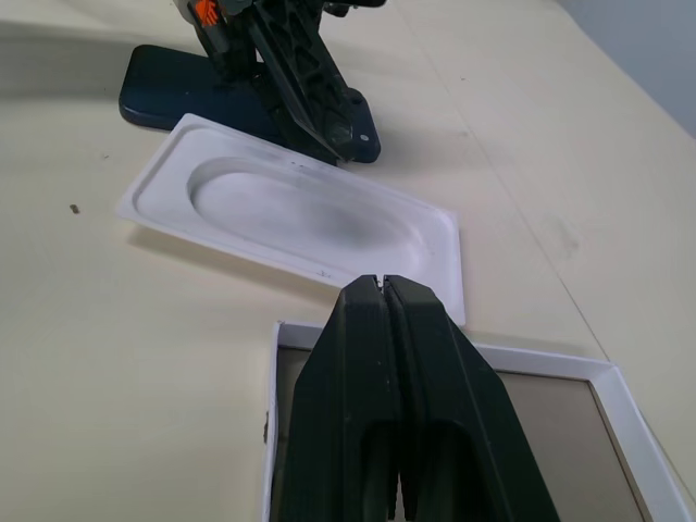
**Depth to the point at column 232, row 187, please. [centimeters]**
23.2

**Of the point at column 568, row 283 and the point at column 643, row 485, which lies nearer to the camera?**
point at column 643, row 485

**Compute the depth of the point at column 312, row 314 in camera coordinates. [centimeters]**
20.1

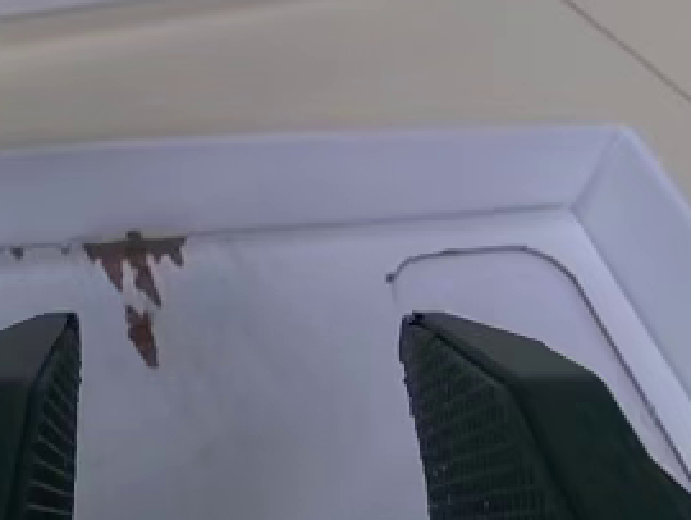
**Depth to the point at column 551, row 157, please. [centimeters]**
22.6

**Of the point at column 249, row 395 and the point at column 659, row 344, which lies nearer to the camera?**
point at column 249, row 395

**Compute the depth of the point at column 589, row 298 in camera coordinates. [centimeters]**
22.4

